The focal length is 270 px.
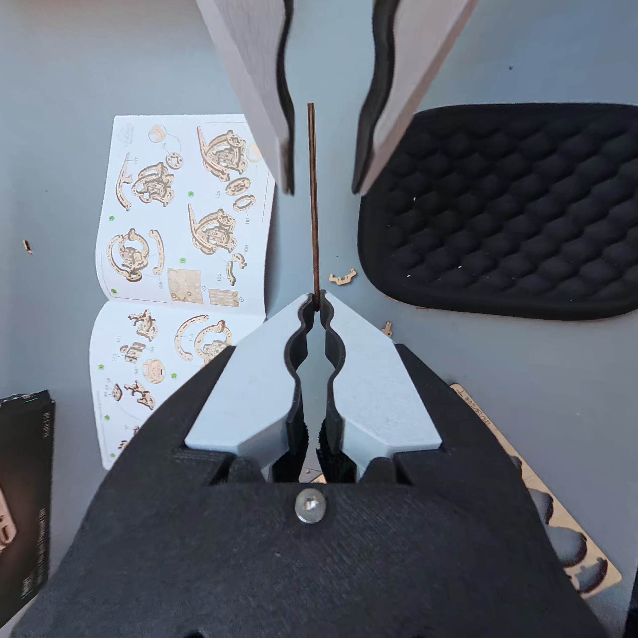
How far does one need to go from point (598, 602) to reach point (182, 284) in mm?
373

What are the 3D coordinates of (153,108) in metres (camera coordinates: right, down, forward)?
(-0.131, -0.167, 0.212)

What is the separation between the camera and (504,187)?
16.3 cm

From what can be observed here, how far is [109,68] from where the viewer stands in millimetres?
216

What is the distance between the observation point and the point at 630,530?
0.18 metres

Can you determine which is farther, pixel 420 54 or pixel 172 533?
pixel 420 54

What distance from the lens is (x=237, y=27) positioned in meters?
0.07

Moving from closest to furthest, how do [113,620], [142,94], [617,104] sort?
[113,620] < [617,104] < [142,94]

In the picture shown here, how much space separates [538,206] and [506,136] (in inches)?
1.81

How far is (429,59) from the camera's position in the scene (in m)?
0.07

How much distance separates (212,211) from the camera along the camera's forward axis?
20.3 cm

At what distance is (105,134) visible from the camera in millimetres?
220

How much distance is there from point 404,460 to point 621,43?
276mm

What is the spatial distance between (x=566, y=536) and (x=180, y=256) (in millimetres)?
340

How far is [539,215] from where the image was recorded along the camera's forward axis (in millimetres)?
161

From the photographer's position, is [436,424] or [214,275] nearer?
[436,424]

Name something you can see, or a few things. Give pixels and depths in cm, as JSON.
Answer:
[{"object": "open instruction booklet", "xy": [179, 248], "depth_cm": 20.5}]

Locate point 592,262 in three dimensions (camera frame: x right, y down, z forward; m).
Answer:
(0.160, -0.033, 0.157)
